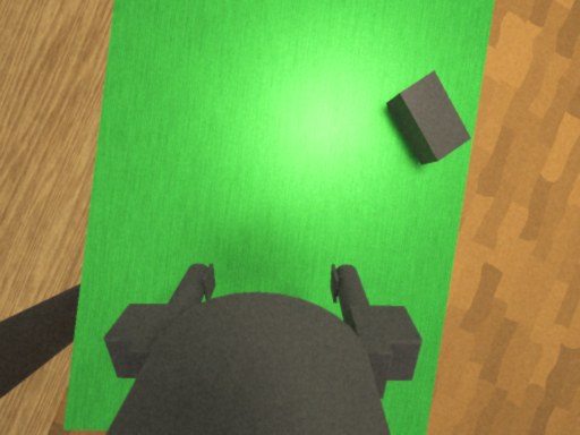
Measured in 3D, the distance from the block at (428, 119) to the point at (28, 370) is 0.57 m.
From the viewpoint of this photo, the block at (428, 119) is 0.20 m away.
The point at (402, 240) lies at a distance from the point at (186, 155) of about 0.18 m.
When the point at (108, 122) and the point at (25, 258) are compared by distance to the camera, the closer is the point at (108, 122).
The point at (28, 370) sits 0.39 m from the camera.
The picture puts the point at (257, 193) at a depth of 0.21 m.
The actual distance between the point at (25, 258) and the point at (108, 122) is close to 0.82 m.
